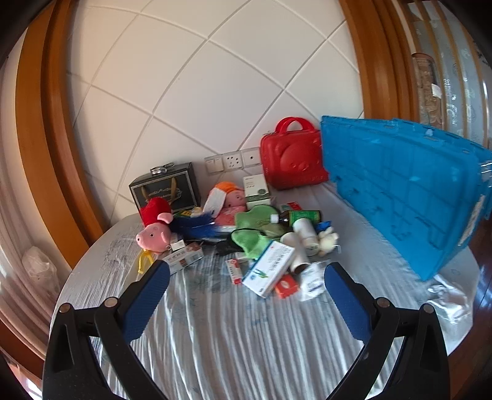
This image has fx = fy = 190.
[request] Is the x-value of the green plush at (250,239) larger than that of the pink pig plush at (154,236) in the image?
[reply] yes
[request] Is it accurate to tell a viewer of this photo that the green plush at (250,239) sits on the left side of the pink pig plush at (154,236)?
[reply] no
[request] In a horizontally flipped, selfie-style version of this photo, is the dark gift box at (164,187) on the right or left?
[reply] right
